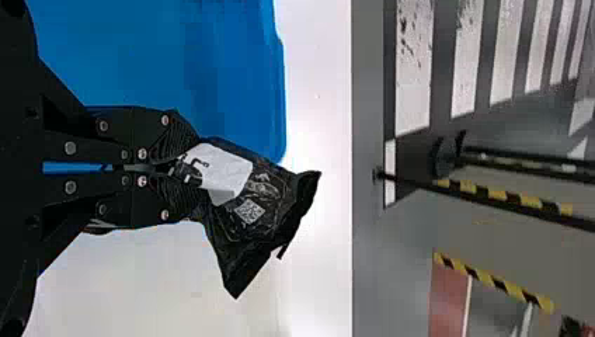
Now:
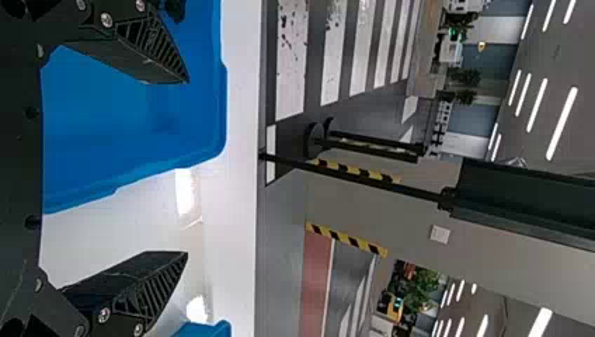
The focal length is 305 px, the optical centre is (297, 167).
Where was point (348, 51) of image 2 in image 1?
[487, 53]
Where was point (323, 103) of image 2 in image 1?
[455, 114]
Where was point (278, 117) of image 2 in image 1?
[398, 131]
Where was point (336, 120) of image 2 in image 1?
[471, 133]
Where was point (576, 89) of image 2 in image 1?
out of view
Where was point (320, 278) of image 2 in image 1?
[453, 322]
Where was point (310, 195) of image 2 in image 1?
[439, 222]
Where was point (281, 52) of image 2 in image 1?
[401, 59]
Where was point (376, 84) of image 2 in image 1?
[529, 89]
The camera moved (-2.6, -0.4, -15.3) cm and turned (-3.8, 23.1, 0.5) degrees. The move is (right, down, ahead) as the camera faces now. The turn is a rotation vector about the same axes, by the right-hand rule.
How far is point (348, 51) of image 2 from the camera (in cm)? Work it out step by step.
Match in image 1: (487, 53)
Lens distortion: small
Without the rotation = (487, 53) rotated by (3.8, -23.1, -0.5) degrees = (346, 46)
Shift in y = 46 - 51 = -5 px, too small to triangulate
Estimated depth ~ 299.3 cm
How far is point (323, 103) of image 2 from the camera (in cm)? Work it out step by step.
Match in image 1: (455, 114)
Lens distortion: small
Without the rotation = (455, 114) rotated by (3.8, -23.1, -0.5) degrees = (320, 99)
Shift in y = 99 - 103 = -4 px, too small to triangulate
Estimated depth ~ 273.2 cm
